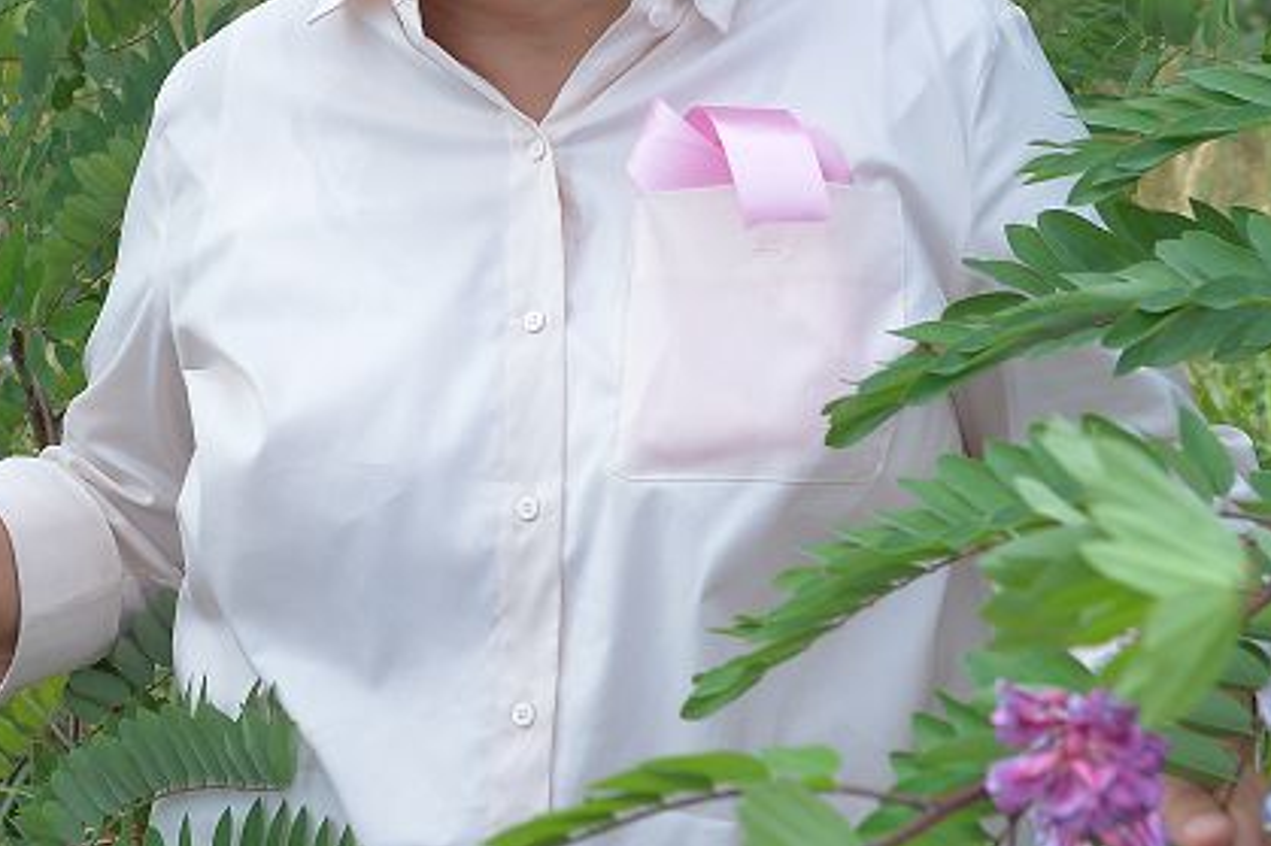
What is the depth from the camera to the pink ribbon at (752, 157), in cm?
139.9
